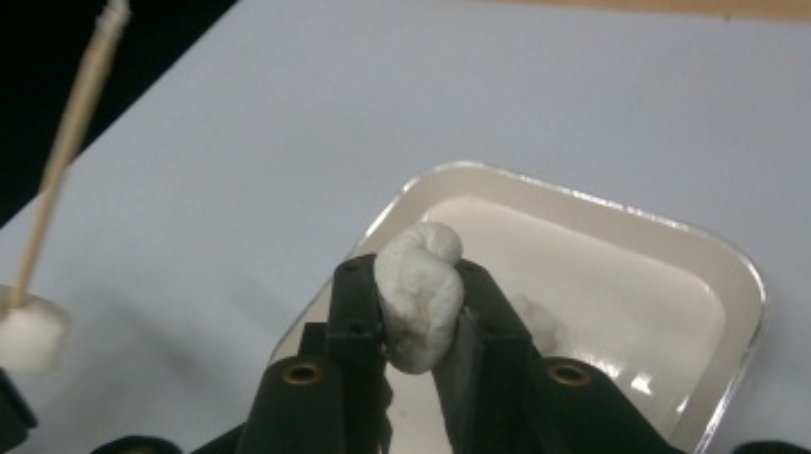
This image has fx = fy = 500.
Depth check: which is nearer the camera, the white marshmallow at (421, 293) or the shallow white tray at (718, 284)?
The white marshmallow
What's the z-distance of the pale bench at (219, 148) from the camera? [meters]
0.353 meters
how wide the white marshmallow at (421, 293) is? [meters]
0.015 meters
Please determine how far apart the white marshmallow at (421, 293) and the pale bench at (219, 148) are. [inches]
11.8 inches
